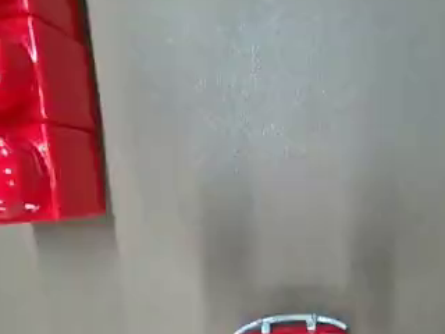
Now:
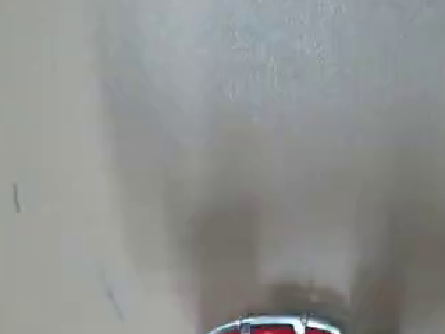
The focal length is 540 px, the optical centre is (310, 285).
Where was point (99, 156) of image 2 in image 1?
out of view
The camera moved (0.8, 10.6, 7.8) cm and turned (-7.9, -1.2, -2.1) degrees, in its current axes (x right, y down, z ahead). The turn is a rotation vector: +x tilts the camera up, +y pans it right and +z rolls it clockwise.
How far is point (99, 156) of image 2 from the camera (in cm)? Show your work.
In image 1: out of view, so can't triangulate
Estimated depth ≈ 16.3 cm
